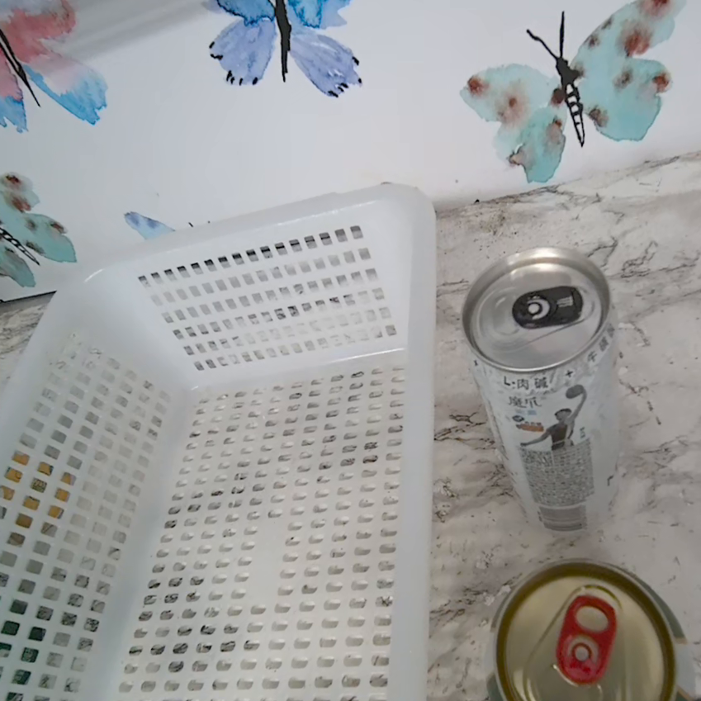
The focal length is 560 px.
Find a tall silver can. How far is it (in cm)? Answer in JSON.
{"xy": [536, 310], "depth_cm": 20.0}
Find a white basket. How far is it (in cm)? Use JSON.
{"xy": [178, 541], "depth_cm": 36.5}
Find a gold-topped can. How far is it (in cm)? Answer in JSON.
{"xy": [591, 682], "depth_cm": 16.3}
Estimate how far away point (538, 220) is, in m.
0.430
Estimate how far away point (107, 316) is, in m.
0.370
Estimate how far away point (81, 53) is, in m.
0.413
